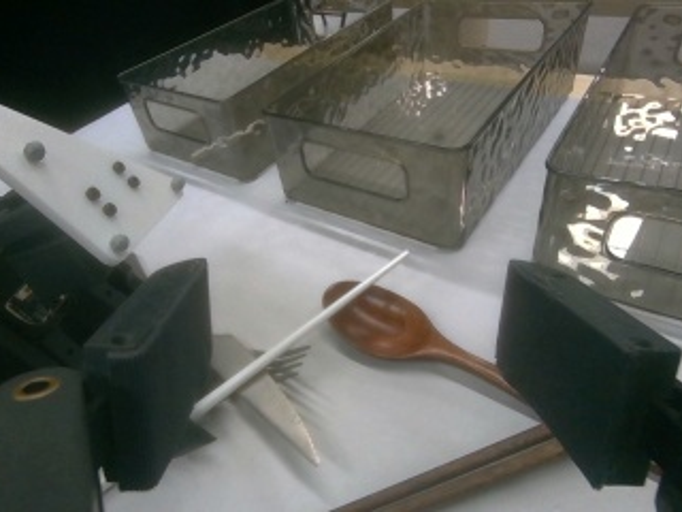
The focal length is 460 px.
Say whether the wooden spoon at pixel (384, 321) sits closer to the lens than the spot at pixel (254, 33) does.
Yep
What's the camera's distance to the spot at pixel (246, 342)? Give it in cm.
27.4 cm
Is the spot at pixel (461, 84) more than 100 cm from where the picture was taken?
Nope
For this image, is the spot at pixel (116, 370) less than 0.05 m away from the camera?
Nope
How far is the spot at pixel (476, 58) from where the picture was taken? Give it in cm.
47.3 cm
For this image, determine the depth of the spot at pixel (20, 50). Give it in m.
0.585 m
